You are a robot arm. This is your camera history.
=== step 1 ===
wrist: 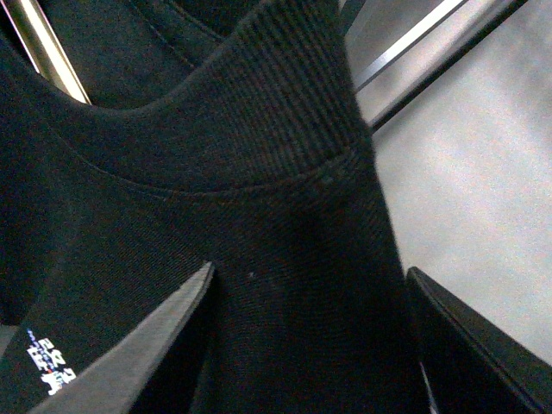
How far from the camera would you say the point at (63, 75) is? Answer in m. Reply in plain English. In camera coordinates, the point at (63, 75) has a depth of 0.121 meters.
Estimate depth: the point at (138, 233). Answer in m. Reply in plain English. The point at (138, 233) lies at roughly 0.112 meters from the camera.
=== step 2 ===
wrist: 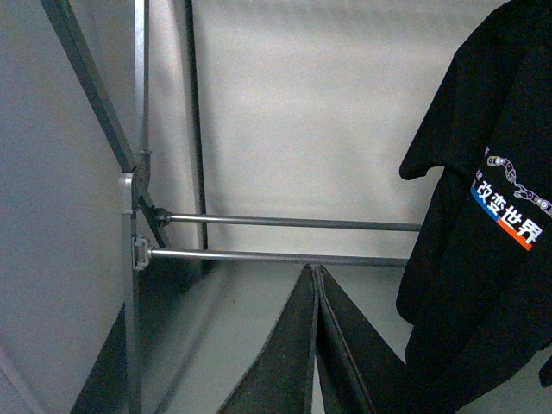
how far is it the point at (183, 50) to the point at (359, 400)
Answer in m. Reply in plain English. The real-world distance between the point at (183, 50) and the point at (359, 400) is approximately 1.295 meters.
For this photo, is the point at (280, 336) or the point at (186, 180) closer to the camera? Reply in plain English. For the point at (280, 336) versus the point at (186, 180), closer to the camera is the point at (280, 336).
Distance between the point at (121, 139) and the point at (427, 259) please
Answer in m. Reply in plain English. Measured point to point, the point at (121, 139) and the point at (427, 259) are 0.742 meters apart.
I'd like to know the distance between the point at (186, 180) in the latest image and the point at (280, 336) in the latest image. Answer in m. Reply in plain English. A straight line from the point at (186, 180) in the latest image to the point at (280, 336) in the latest image would be 1.457 meters long.
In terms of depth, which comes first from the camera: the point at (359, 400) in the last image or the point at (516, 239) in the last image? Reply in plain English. Comparing the point at (359, 400) in the last image and the point at (516, 239) in the last image, the smaller distance from the camera belongs to the point at (359, 400) in the last image.
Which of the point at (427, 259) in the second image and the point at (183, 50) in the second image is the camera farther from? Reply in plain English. Of the point at (427, 259) in the second image and the point at (183, 50) in the second image, the one sitting further away is the point at (183, 50) in the second image.
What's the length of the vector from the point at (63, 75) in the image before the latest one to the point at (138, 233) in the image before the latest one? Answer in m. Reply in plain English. The point at (63, 75) in the image before the latest one and the point at (138, 233) in the image before the latest one are 0.064 meters apart.
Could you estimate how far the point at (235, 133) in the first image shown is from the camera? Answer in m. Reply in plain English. The camera is separated from the point at (235, 133) in the first image shown by 0.071 meters.
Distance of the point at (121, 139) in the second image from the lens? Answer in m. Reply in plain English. The distance from the camera to the point at (121, 139) in the second image is 0.782 meters.
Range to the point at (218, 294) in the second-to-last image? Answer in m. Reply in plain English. Looking through the camera, the point at (218, 294) in the second-to-last image is about 0.093 meters away.
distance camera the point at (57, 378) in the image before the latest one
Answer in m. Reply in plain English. The point at (57, 378) in the image before the latest one sits 0.162 meters from the camera.
